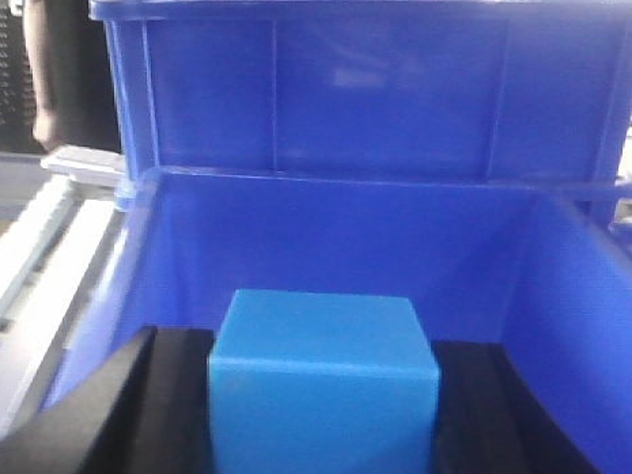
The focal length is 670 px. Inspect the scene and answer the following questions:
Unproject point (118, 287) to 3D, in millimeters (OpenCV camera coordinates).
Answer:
(-117, 30, 398)

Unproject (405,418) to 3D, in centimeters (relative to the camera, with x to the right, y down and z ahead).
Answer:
(1.4, 2.9, 10.8)

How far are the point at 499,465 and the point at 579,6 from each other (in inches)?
21.12

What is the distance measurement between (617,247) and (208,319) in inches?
13.40

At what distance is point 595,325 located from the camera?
481 mm

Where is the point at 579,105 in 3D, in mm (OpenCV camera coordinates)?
(226, -113, 584)

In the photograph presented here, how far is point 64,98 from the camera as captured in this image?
124.4 cm

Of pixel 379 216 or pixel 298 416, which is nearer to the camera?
pixel 298 416

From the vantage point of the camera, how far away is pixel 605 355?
0.468m

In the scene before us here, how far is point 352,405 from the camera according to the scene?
108 millimetres

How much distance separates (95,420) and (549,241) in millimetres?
521

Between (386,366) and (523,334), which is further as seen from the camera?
(523,334)

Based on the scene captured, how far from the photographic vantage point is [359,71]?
554mm

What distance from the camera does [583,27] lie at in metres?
0.554

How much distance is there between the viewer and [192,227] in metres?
0.570

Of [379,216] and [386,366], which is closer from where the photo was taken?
[386,366]

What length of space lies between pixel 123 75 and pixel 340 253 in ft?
0.763

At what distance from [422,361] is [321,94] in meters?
0.472

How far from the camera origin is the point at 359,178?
0.575 m

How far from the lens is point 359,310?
0.137 m

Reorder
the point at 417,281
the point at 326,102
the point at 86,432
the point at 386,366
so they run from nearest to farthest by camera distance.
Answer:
the point at 86,432 → the point at 386,366 → the point at 326,102 → the point at 417,281

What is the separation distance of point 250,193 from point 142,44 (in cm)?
14.5

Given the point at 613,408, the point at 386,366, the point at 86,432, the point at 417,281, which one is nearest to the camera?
the point at 86,432
